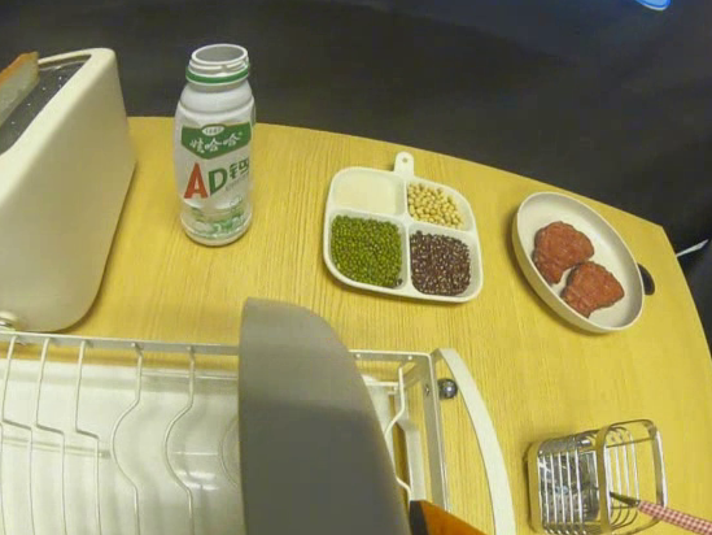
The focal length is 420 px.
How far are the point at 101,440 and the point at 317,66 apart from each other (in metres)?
0.500

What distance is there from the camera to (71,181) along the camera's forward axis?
0.771 ft

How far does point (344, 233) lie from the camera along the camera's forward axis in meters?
0.391

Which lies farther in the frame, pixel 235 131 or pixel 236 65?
pixel 235 131

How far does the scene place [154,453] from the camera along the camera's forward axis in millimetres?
244

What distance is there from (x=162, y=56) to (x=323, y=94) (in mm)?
219

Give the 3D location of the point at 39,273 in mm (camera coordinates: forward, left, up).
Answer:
(217, 201, 8)

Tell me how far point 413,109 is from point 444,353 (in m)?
0.432

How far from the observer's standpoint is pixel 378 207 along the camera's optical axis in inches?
16.73

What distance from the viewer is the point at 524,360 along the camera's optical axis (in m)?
0.381

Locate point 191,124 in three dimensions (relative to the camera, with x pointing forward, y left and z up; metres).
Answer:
(0.248, 0.106, 0.111)

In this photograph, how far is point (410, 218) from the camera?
419 millimetres

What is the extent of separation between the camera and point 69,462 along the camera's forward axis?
0.221 m

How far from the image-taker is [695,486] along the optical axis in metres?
0.336

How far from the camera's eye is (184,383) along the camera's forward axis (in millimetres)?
278

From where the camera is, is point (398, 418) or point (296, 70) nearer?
point (398, 418)

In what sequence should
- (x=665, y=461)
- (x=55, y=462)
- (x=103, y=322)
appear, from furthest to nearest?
(x=665, y=461) > (x=103, y=322) > (x=55, y=462)

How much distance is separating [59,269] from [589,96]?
657 mm

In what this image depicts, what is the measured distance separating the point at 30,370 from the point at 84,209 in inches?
5.67

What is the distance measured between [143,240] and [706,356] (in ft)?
2.470

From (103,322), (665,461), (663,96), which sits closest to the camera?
(103,322)

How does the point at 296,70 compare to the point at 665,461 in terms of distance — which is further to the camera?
the point at 296,70

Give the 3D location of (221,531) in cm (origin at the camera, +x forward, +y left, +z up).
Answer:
(22.3, 9.7, -19.8)
